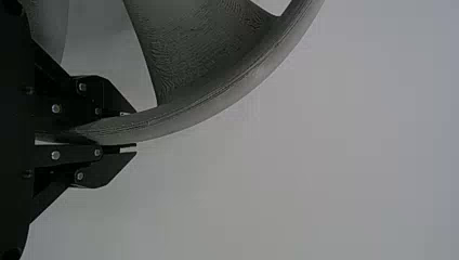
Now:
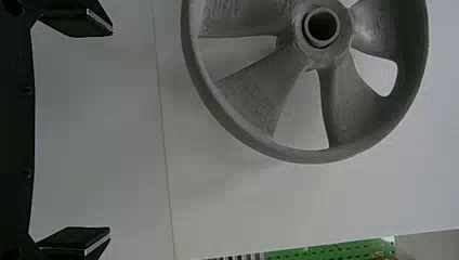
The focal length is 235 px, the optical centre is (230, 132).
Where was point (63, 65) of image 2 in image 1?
out of view
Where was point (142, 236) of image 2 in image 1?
out of view
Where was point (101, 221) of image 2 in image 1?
out of view
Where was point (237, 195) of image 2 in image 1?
[69, 200]
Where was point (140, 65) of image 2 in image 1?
out of view
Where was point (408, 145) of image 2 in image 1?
[344, 141]
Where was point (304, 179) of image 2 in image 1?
[170, 184]
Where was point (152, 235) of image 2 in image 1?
out of view
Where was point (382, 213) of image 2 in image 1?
[296, 249]
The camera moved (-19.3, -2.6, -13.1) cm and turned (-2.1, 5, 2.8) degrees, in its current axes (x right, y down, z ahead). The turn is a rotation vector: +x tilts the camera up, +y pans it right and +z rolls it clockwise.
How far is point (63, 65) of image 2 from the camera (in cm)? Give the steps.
Match in image 1: out of view, so can't triangulate
Depth ~ 33.7 cm
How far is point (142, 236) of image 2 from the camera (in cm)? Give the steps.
Match in image 1: out of view, so can't triangulate
Depth ~ 34.7 cm
